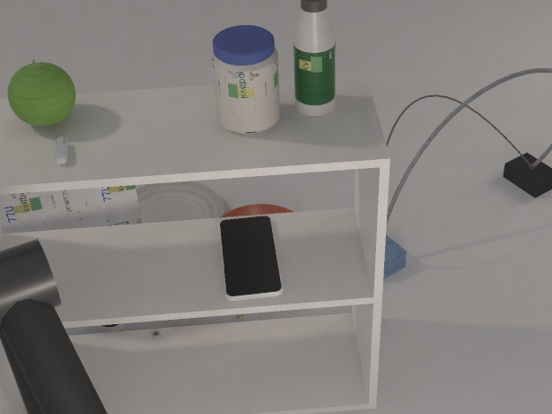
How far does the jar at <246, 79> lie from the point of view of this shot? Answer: 965 mm
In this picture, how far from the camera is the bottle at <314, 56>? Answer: 992 mm
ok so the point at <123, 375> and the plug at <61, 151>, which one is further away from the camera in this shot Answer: the point at <123, 375>
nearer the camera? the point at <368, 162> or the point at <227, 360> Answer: the point at <368, 162>
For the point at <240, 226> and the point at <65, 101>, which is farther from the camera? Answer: the point at <240, 226>
